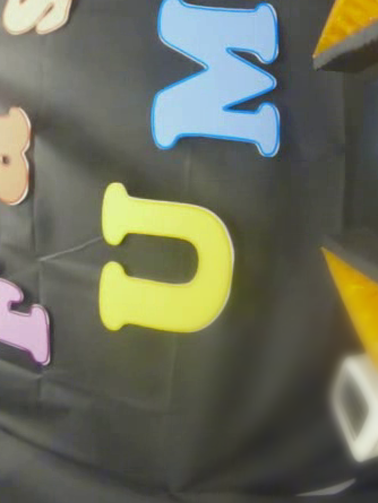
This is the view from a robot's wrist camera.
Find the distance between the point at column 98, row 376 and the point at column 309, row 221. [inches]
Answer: The distance is about 27.8 inches.
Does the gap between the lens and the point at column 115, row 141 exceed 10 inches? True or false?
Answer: True
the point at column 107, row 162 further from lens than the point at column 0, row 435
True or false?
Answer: False
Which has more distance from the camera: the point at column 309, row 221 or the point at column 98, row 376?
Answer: The point at column 98, row 376 is further.
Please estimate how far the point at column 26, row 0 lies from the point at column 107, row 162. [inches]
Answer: I'd say 20.8 inches.
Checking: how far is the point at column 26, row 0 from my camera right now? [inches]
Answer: I'd estimate 27.1 inches.
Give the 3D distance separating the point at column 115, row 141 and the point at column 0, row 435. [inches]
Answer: They're about 42.3 inches apart.
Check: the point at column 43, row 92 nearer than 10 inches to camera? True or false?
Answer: False
